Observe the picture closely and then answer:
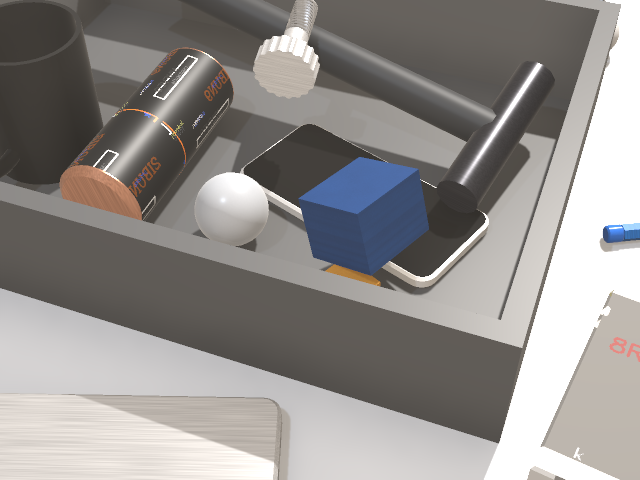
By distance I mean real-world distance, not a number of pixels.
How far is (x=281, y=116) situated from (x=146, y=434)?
266mm

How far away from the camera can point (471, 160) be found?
1.773 feet

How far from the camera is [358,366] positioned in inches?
17.79

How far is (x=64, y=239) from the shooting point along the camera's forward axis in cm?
47.0

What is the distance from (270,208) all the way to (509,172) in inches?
6.10

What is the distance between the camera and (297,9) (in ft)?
1.91

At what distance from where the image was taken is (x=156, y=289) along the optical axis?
1.543 ft

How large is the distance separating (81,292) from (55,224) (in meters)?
0.05

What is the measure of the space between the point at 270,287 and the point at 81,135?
20.6cm

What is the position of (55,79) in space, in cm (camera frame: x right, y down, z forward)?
(-15.4, -9.3, 53.8)

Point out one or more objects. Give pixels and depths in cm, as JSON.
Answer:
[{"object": "bolt", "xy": [290, 55], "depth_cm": 54.1}, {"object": "block", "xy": [365, 214], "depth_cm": 46.6}]

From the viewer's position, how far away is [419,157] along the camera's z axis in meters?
0.60

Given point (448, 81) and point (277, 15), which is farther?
point (448, 81)

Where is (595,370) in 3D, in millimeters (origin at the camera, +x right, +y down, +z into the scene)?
(68, 32, 227)

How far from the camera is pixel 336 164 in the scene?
584 mm

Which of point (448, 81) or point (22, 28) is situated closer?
point (22, 28)

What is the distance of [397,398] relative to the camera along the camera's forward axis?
1.502ft

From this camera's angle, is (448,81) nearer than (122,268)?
No
